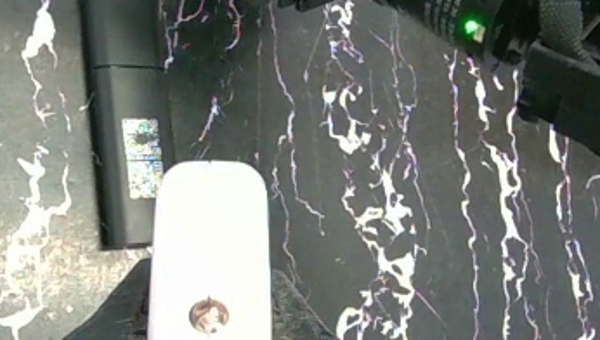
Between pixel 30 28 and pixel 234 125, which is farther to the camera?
pixel 234 125

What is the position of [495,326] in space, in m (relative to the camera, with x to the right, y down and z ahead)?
(0.124, 0.101, 0.492)

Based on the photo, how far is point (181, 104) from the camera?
403 millimetres

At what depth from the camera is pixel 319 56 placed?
0.461 metres

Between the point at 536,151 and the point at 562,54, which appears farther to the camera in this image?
the point at 536,151

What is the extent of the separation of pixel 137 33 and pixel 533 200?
0.302 m

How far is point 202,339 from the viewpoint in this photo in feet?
0.333

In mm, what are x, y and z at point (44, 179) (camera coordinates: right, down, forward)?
(-124, 5, 353)

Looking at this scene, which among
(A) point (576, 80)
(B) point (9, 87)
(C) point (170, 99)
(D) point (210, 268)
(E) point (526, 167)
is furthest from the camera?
(E) point (526, 167)

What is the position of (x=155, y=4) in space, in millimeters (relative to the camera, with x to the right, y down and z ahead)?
(-77, -87, 393)

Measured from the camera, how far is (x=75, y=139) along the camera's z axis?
0.366 meters

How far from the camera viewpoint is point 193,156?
1.312 feet

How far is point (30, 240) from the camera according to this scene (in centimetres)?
34.3

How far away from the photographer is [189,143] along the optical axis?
0.401 meters

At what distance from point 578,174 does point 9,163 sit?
40.6 cm

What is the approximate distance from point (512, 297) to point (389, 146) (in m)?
0.133

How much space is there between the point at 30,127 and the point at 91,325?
0.272m

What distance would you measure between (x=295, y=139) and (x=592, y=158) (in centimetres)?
26.1

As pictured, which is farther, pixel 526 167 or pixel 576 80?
pixel 526 167

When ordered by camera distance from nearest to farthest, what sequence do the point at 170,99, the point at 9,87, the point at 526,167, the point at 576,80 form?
1. the point at 576,80
2. the point at 9,87
3. the point at 170,99
4. the point at 526,167

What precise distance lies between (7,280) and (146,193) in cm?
7.7

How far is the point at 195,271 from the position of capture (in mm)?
105

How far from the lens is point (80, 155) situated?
1.201 feet
